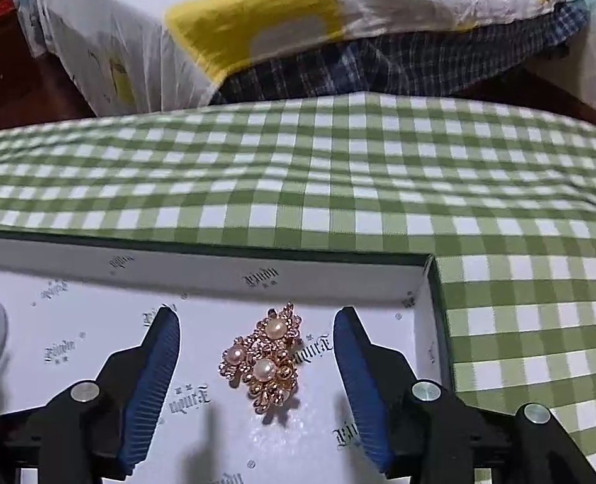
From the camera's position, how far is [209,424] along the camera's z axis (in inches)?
5.90

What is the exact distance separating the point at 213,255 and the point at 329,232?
0.214 feet

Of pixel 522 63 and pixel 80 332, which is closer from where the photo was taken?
pixel 80 332

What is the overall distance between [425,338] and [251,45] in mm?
361

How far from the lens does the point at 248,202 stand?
21.9 cm

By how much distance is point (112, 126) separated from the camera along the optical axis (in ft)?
1.080

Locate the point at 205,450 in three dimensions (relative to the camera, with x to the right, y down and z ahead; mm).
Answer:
(-36, 88, 142)

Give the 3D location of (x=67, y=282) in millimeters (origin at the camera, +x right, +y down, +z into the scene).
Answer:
(-133, 26, 196)

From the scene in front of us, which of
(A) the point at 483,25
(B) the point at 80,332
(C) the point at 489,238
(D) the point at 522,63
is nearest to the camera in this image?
(B) the point at 80,332

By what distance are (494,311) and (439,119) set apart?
0.652 ft

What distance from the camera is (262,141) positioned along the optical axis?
303mm

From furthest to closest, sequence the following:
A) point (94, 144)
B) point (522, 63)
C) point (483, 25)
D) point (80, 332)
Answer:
point (522, 63), point (483, 25), point (94, 144), point (80, 332)

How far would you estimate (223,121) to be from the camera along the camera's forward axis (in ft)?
1.059

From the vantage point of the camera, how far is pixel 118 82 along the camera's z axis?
529 mm

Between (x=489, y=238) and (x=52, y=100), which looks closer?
(x=489, y=238)

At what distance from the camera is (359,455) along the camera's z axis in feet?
0.461

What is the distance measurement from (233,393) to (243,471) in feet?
0.117

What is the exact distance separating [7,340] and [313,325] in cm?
17.2

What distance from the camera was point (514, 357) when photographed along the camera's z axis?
165 millimetres

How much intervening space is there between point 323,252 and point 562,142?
0.297 meters

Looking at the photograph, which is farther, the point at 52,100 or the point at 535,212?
the point at 52,100

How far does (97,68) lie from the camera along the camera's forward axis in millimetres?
623

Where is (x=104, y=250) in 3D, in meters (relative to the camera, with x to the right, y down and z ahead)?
(-0.097, 0.005, 0.179)
